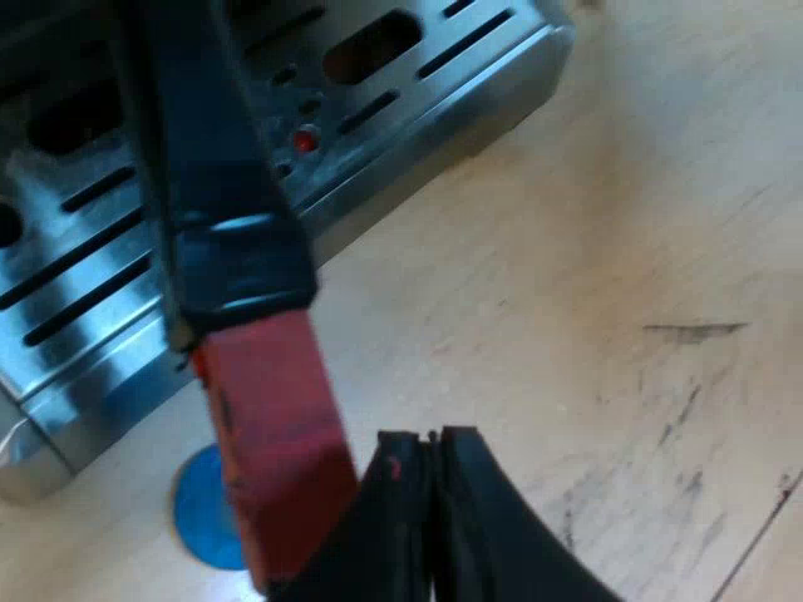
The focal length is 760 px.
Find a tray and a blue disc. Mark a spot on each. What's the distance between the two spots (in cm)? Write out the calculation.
Tray: at (77, 252), depth ≈ 27.0 cm
Blue disc: at (202, 508), depth ≈ 29.4 cm
Gap across the image ≈ 10.3 cm
Depth gap = 29.4 − 27.0 = 2.4 cm
Distance = √(gap across the image² + depth gap²) = √(10.3² + 2.4²) = 10.6 cm
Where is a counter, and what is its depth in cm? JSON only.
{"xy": [602, 226], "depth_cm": 41.8}
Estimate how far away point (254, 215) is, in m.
0.151
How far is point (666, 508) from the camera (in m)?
0.375
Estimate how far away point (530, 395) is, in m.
0.371
